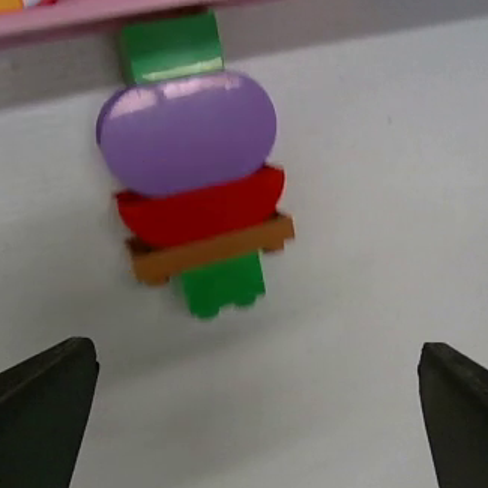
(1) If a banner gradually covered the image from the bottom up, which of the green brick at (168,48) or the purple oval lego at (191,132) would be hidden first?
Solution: the purple oval lego
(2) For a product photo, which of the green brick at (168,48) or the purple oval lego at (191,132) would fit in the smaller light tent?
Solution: the green brick
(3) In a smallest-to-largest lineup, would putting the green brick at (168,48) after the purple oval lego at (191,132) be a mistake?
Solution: yes
